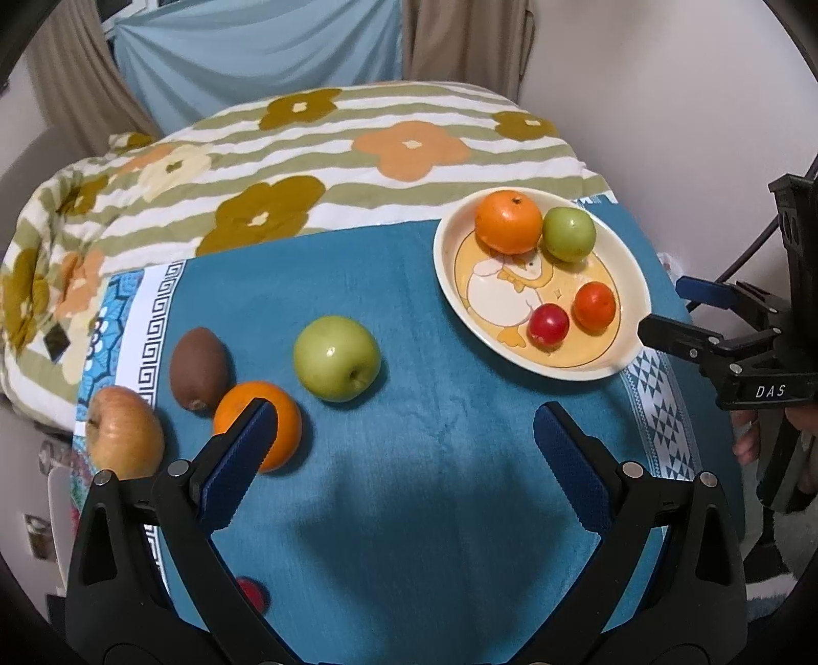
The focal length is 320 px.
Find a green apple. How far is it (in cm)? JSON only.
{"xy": [336, 356], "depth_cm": 17.7}
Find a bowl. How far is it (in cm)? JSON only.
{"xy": [504, 294], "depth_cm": 25.2}
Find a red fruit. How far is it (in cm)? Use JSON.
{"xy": [549, 324], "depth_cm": 20.9}
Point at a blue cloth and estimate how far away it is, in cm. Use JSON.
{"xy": [418, 532], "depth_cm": 16.2}
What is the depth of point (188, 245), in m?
0.551
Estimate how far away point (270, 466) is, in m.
0.157
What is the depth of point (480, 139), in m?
0.743
